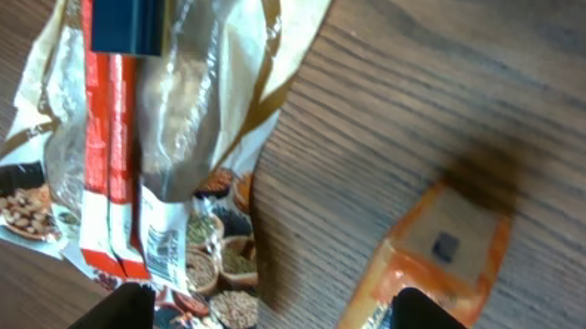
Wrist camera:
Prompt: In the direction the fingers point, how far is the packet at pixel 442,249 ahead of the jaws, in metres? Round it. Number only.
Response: 0.02

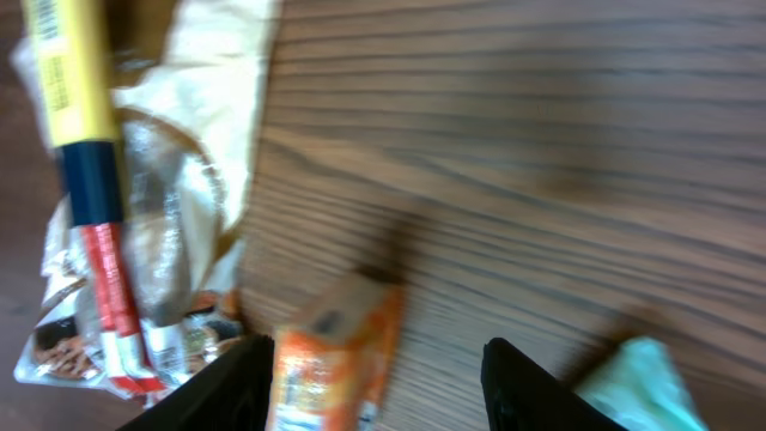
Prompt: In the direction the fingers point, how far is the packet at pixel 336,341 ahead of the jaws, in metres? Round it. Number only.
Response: 0.02

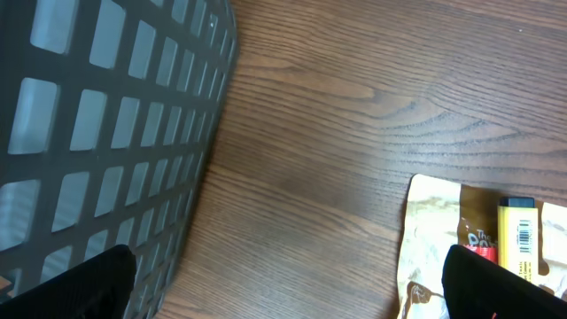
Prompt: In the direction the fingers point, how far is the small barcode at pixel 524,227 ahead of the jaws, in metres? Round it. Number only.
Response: 0.11

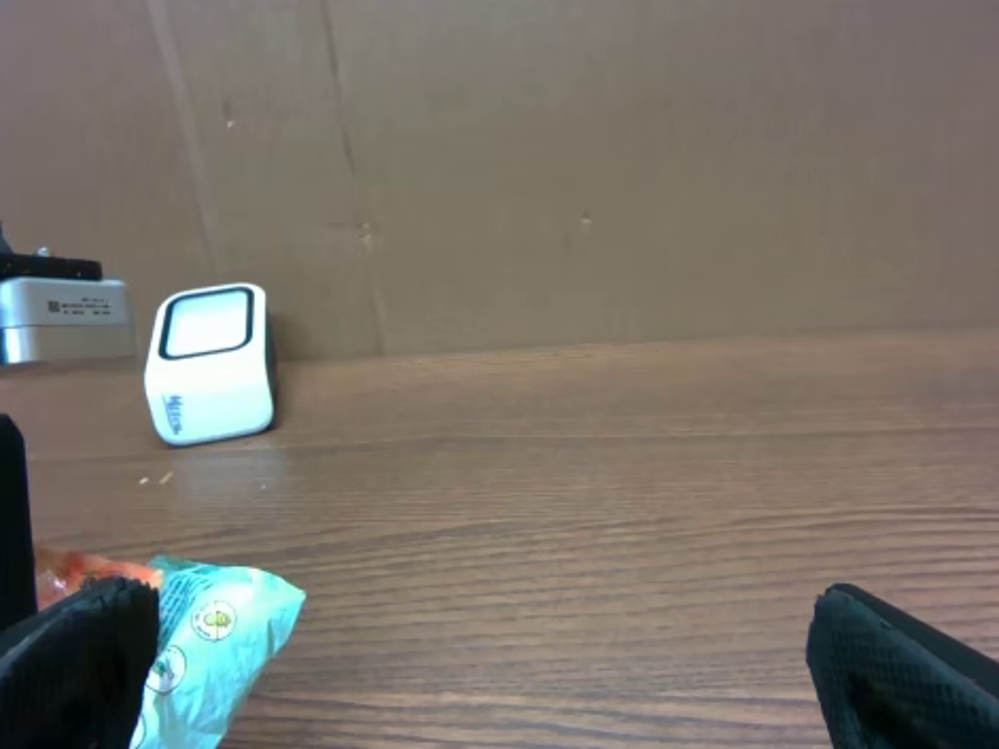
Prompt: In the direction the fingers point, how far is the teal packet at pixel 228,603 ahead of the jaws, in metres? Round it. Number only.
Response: 0.09

